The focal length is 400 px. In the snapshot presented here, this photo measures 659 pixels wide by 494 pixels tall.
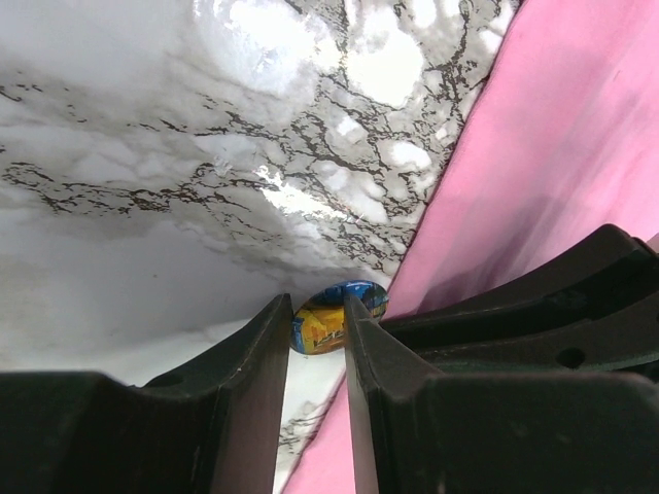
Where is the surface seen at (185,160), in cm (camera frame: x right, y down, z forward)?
(-3.9, -2.4, 10.7)

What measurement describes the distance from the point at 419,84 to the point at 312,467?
0.211 m

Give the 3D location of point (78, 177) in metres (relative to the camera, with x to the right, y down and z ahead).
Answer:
(-0.061, -0.018, 0.096)

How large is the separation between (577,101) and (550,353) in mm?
109

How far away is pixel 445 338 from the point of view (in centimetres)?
17.8

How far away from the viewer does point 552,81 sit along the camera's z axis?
15.8 cm

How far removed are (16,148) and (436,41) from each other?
117 millimetres

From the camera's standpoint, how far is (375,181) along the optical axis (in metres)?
0.143

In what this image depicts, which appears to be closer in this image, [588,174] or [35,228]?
[35,228]

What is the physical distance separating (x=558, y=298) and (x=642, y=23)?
4.75 inches

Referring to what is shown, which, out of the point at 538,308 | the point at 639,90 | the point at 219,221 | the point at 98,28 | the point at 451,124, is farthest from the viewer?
the point at 639,90

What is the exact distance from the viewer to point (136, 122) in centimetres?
9.6

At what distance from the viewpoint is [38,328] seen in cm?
11.1

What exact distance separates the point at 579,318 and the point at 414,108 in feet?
0.375

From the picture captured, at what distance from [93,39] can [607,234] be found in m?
0.192

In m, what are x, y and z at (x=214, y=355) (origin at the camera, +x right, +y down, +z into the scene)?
(-0.026, 0.023, 0.088)

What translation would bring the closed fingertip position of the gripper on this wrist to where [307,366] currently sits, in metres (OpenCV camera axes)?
(-0.005, 0.033, 0.032)

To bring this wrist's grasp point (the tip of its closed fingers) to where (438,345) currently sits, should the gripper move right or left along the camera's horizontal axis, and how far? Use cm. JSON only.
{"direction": "right", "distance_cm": 5.4}

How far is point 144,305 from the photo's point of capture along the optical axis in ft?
0.405

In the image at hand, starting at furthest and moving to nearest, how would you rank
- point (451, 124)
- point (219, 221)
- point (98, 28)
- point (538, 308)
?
point (538, 308)
point (451, 124)
point (219, 221)
point (98, 28)

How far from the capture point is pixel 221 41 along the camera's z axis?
96 millimetres

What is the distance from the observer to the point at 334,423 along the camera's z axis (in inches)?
8.53

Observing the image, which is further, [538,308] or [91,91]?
[538,308]

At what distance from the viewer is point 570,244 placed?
241 mm

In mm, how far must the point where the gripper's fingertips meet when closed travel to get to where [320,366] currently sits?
50

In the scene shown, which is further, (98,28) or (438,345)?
(438,345)

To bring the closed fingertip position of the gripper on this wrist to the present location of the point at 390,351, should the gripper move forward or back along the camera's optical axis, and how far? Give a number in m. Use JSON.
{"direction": "back", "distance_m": 0.059}
